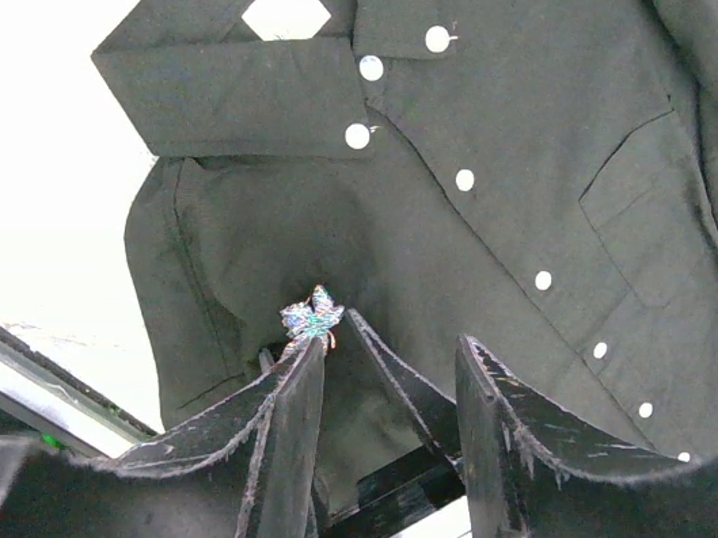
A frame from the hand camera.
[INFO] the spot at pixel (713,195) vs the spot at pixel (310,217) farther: The spot at pixel (713,195)
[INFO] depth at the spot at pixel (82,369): 9.7 inches
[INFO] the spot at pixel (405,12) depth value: 9.7 inches
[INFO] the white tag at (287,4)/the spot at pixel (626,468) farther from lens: The white tag at (287,4)
